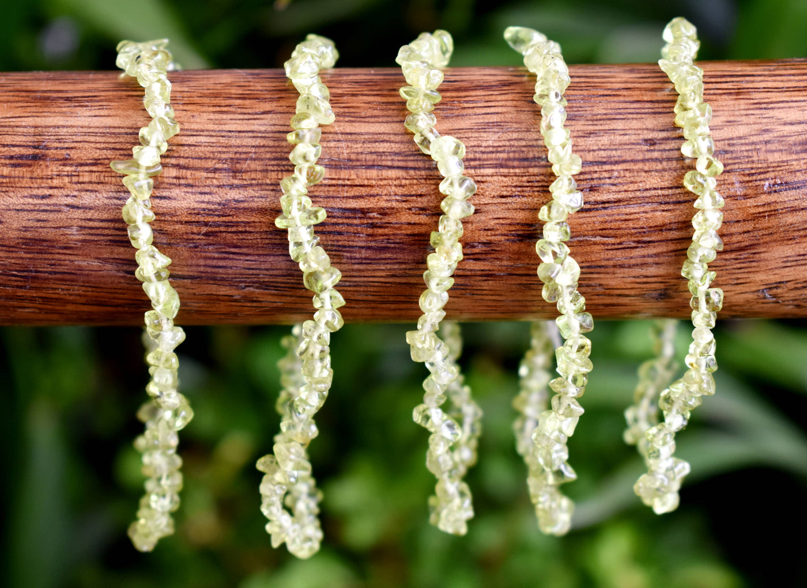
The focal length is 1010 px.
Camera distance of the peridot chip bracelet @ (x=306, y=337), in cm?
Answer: about 14 cm
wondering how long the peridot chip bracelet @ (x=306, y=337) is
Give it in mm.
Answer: about 73 mm
